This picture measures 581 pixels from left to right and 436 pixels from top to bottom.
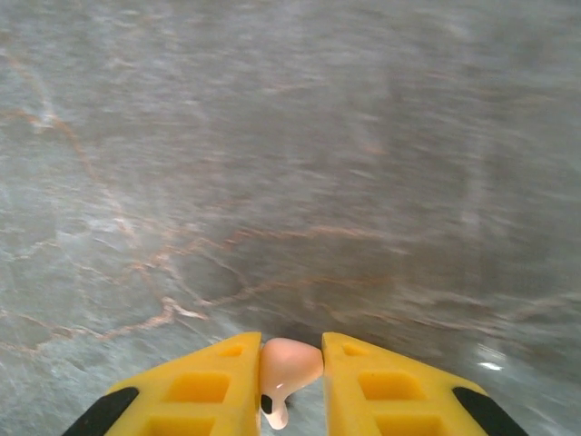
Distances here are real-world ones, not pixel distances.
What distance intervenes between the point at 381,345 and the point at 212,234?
52 mm

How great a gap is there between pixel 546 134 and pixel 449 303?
0.039 meters

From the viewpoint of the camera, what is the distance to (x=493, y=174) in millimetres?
67

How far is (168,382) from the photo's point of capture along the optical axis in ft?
0.215

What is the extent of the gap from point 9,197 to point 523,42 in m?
0.152

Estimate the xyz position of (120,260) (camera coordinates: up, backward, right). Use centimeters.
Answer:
(-1.4, -11.1, -5.5)

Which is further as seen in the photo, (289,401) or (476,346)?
(289,401)

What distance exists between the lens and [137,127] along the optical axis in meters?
0.093

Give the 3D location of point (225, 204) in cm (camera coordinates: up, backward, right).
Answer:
(0.3, -9.1, -1.7)

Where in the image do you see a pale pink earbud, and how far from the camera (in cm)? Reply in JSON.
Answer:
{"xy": [289, 364], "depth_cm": 8.7}

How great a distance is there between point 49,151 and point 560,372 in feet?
0.476

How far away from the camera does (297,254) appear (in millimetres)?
88

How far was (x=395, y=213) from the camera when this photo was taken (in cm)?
7.6

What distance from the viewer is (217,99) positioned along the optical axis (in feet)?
0.271

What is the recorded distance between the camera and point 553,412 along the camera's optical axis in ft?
0.253

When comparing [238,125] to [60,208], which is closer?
[238,125]

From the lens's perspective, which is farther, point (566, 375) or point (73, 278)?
point (73, 278)

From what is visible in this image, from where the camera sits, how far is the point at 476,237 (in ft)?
0.236
